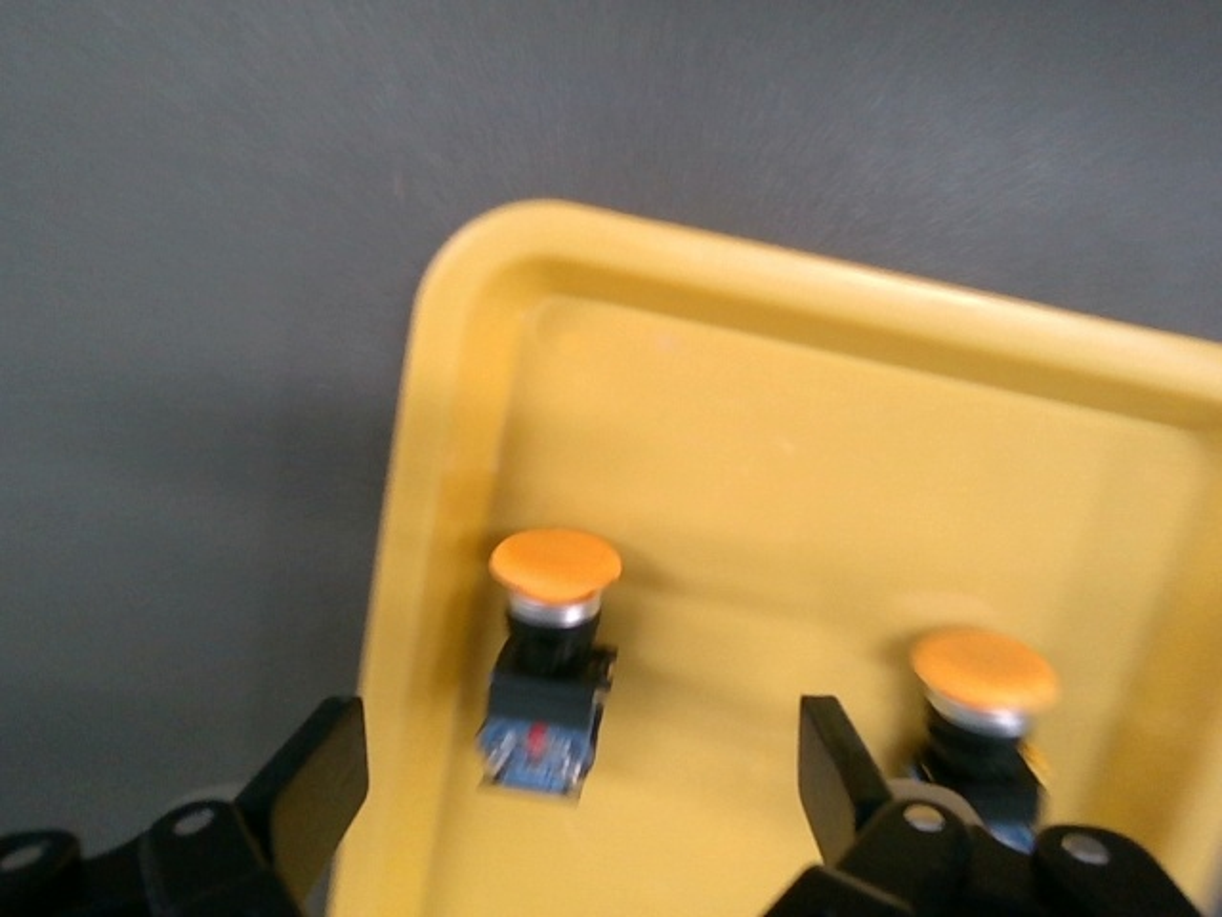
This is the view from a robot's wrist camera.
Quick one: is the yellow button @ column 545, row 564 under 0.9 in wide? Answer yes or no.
No.
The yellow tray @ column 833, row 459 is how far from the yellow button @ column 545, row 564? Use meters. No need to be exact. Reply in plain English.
The 3D distance between the yellow button @ column 545, row 564 and the yellow tray @ column 833, row 459 comes to 0.10 m.
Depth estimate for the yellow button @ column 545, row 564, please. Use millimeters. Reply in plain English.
From the lens, the yellow button @ column 545, row 564 is about 222 mm away.
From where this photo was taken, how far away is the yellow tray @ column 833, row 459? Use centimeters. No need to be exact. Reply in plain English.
In camera coordinates, the yellow tray @ column 833, row 459 has a depth of 23 cm.
